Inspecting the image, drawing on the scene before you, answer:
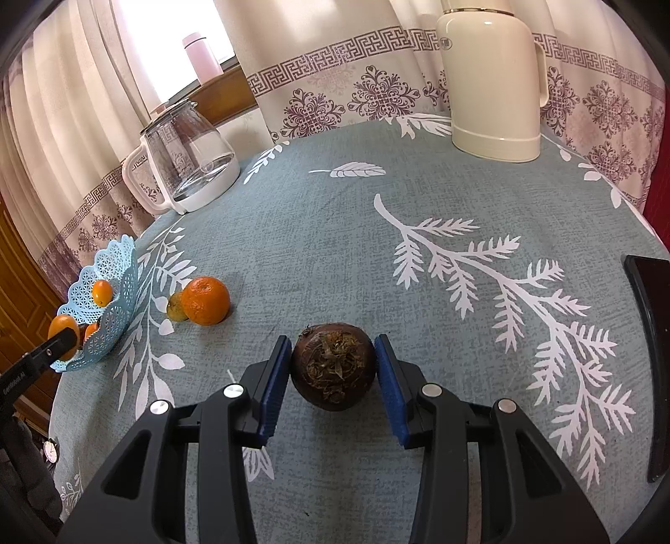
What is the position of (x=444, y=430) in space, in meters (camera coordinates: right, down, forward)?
(0.031, 0.043, 0.057)

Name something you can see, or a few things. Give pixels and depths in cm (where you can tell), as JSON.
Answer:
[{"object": "basket", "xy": [112, 293]}, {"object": "tangerine", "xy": [205, 301], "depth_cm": 17.4}, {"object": "round brown fruit", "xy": [332, 370], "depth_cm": 10.2}, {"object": "cream thermos jug", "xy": [494, 84], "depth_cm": 17.2}, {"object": "dark flat slab", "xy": [660, 349]}]

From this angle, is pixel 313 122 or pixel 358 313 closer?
pixel 358 313

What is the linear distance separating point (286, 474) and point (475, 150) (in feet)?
1.122

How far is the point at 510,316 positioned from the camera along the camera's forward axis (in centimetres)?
11.9

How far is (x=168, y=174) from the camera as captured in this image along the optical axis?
0.362m

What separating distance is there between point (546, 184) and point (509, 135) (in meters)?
0.071

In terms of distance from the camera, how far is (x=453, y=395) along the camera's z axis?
0.235 feet

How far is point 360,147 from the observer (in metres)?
0.329

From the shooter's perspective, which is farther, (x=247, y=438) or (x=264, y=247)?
(x=264, y=247)

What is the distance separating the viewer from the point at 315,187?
28.0 cm

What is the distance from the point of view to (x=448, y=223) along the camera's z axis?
181 millimetres

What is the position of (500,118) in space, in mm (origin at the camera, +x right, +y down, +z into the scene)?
(181, -171, 196)

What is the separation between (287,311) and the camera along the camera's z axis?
0.175 metres

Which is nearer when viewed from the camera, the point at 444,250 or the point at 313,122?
the point at 444,250

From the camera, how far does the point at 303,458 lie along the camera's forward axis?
10.5cm

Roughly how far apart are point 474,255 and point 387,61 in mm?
426

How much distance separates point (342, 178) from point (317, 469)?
0.888 feet
